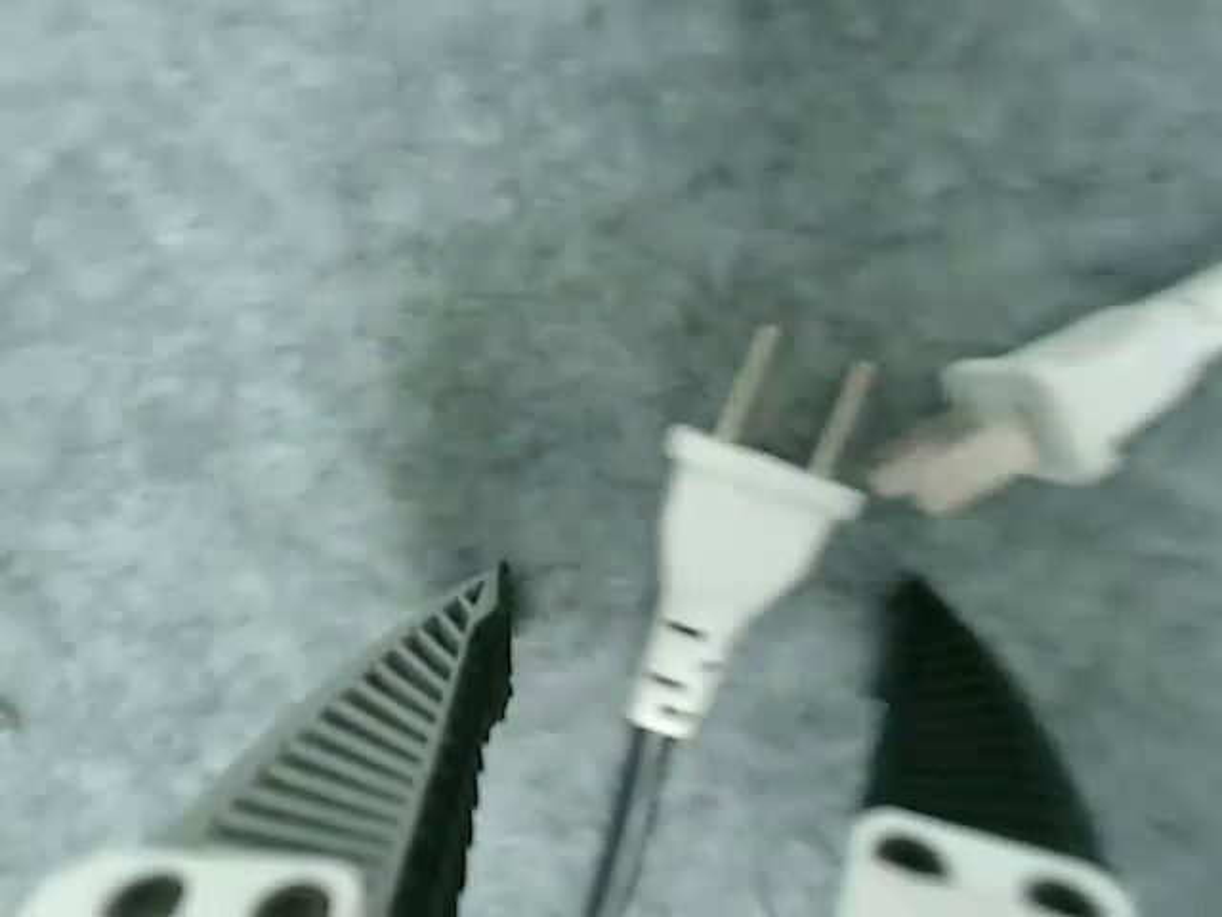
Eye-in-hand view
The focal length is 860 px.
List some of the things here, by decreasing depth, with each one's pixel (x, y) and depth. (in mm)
1. white power cord connector: [741, 526], 96 mm
2. white power cord connector: [1062, 407], 94 mm

